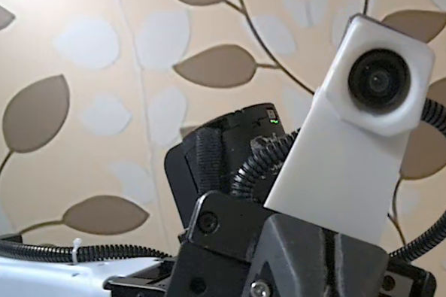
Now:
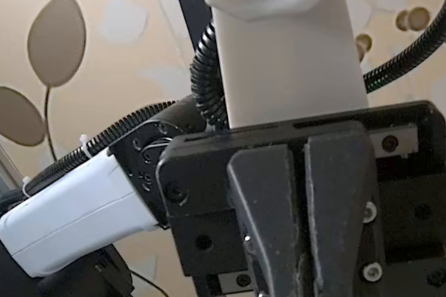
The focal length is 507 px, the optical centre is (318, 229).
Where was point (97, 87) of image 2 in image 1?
[59, 165]
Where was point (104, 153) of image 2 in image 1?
moved
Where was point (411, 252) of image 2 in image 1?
moved
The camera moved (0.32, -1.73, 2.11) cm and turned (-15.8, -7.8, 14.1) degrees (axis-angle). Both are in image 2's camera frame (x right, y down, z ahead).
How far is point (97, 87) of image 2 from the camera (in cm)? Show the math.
Same point in image 1: (59, 165)
Lens distortion: small, but non-square pixels can throw off triangulation
Depth ~ 67.7 cm
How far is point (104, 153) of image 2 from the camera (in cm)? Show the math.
Same point in image 1: it moved, so can't triangulate
Depth ~ 30.7 cm
